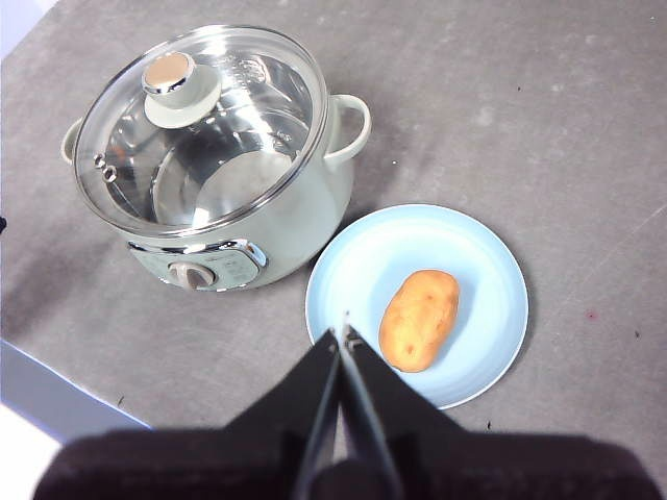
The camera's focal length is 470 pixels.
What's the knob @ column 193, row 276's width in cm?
3.7
